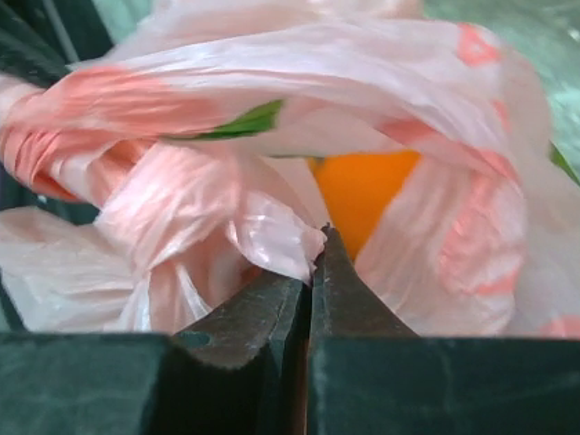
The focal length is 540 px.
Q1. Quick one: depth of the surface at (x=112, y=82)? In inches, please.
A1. 4.1in.

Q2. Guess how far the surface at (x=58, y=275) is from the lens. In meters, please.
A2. 0.137m.

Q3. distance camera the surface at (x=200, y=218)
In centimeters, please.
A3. 10.9cm.

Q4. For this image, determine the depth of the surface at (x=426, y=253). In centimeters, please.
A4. 13.4cm.

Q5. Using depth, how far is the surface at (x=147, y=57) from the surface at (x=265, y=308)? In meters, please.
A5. 0.053m.

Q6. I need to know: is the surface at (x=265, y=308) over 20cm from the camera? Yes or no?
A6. No.

